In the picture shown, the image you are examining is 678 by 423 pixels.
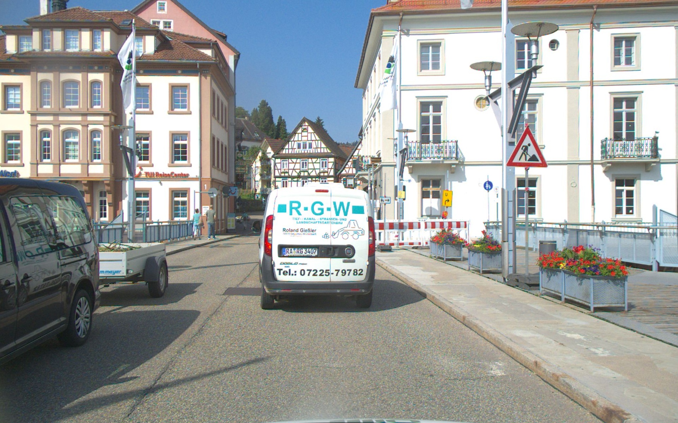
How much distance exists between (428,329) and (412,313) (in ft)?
3.80

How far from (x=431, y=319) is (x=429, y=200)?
19.9m

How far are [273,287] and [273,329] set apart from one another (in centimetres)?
86

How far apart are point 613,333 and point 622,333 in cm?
10

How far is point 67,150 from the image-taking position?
3584 cm

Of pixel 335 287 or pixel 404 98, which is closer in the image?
pixel 335 287

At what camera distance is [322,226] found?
27.3ft

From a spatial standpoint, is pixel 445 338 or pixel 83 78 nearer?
pixel 445 338

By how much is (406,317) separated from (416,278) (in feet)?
13.0

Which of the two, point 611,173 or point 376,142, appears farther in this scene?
point 376,142

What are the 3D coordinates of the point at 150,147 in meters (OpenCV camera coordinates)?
(-12.43, -3.72, 36.57)

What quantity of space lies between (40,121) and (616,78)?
3285 centimetres

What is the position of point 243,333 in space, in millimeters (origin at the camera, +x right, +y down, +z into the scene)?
(-1275, 1507, 7176)

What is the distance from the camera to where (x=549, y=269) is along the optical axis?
945cm

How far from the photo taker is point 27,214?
539cm

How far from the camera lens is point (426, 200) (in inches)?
1091

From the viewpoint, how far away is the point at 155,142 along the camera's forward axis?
36553 mm

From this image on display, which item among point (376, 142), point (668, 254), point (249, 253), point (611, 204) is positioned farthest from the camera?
point (376, 142)

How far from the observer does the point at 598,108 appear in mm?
26744

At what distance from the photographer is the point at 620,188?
88.0 ft

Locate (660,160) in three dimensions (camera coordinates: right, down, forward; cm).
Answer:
(1463, -210, 2638)

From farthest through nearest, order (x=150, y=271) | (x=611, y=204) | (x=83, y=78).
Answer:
(x=83, y=78)
(x=611, y=204)
(x=150, y=271)

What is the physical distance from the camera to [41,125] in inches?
1398
